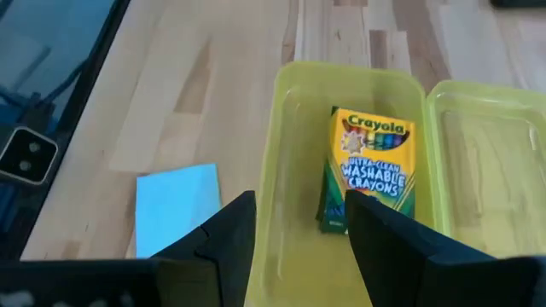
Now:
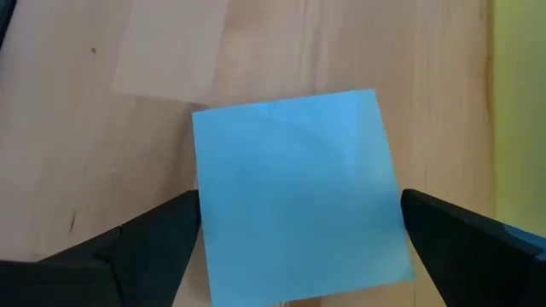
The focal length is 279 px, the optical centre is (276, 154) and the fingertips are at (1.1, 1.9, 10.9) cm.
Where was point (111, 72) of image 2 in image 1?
[109, 161]
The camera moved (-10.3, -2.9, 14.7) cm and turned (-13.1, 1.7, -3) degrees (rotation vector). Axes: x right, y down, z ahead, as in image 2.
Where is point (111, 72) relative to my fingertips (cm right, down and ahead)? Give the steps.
Same point in image 1: (109, 161)
Lens distortion: small, but there's too little parallax to triangulate reliably
Depth ≈ 12.0 cm
Right of the camera = (x − centre x) × depth / focal length = (111 − 276) × 12.0 / 279 = -7.1 cm
Down from the camera = (y − centre y) × depth / focal length = (72 − 154) × 12.0 / 279 = -3.5 cm
Offset = (right, down, depth) − fingertips = (-7.1, -3.5, 12.0) − (1.1, 1.9, 10.9) = (-8.2, -5.4, 1.1) cm
Between the fingers? no
